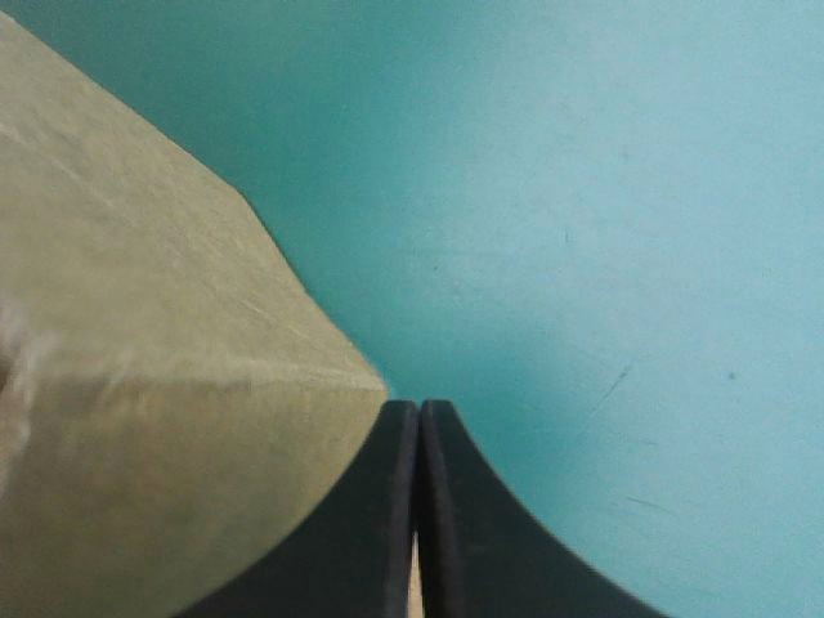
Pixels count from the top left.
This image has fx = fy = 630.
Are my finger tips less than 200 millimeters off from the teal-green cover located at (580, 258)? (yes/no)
yes
